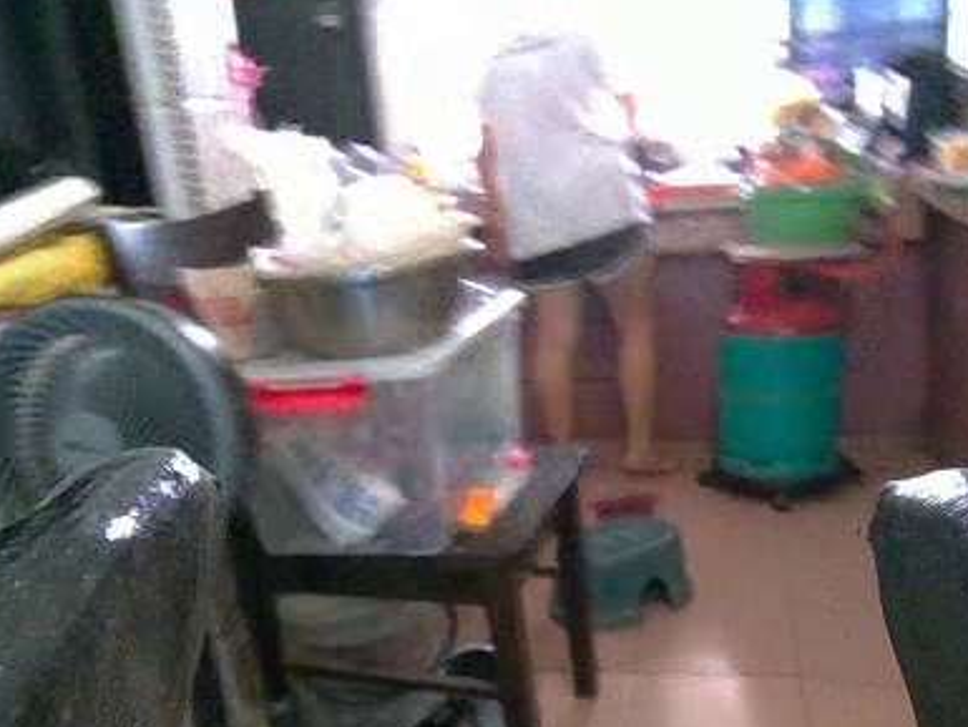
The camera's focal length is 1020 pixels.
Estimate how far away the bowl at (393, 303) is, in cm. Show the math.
Actual span ≈ 21.3 cm
Edge pixels: (275, 319), (459, 295)
Span in pixels = sqrt((459 - 275)^2 + (319 - 295)^2) = 186 px
Distance = focal length * actual span / span in pixels = 1020 * 21.3 / 186 = 116.8 cm
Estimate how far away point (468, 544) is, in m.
1.195
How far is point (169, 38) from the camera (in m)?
1.296
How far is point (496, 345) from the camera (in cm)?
131.1
